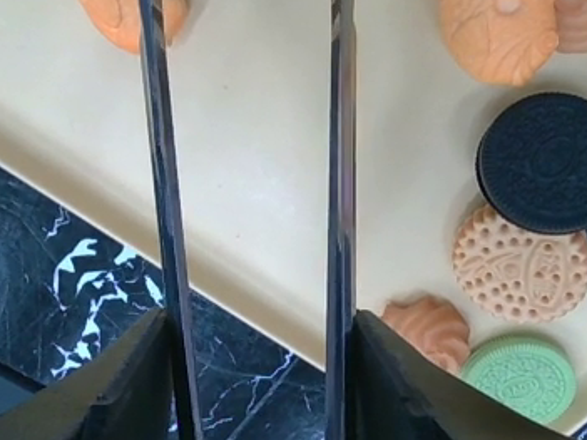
If the two vertical halves of the frame changed places, would the orange cookie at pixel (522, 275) be found to the right of the centre line?
no

If this image were rotated 180 degrees, which side of the orange cookie would the gripper be on, left or right?
right

